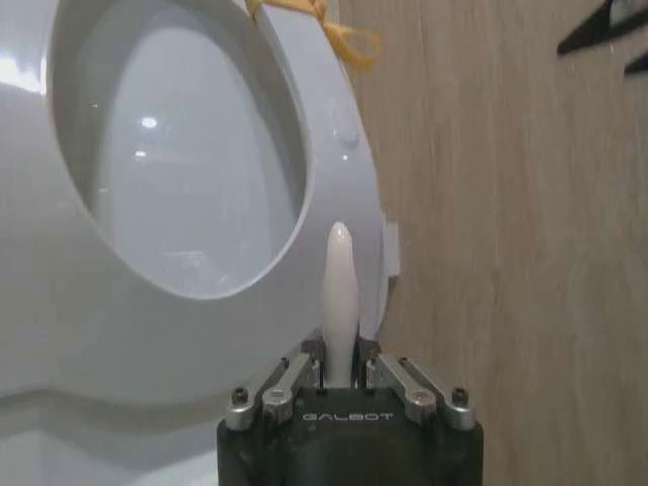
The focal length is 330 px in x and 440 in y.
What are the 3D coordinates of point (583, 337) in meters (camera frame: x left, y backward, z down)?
(-0.389, -0.484, 0.102)

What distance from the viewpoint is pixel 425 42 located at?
725 mm

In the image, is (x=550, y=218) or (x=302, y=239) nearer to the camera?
(x=302, y=239)

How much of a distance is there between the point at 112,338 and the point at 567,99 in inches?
24.80

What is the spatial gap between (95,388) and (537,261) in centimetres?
60.0

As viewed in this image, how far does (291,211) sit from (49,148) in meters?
0.228

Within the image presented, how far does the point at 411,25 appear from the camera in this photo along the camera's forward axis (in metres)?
0.758

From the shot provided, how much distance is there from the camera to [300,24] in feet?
1.235

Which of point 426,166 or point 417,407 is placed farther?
point 426,166

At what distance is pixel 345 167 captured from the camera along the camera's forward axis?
343 millimetres

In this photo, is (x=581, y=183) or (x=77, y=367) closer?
(x=77, y=367)

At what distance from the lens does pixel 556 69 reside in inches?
20.24

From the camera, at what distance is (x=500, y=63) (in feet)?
1.923

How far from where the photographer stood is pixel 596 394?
0.471m

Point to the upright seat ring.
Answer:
[60,303]

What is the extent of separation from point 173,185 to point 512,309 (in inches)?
21.84

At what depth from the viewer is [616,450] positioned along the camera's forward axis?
1.491ft

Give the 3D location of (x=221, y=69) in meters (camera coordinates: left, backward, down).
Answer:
(0.125, -0.391, -0.160)
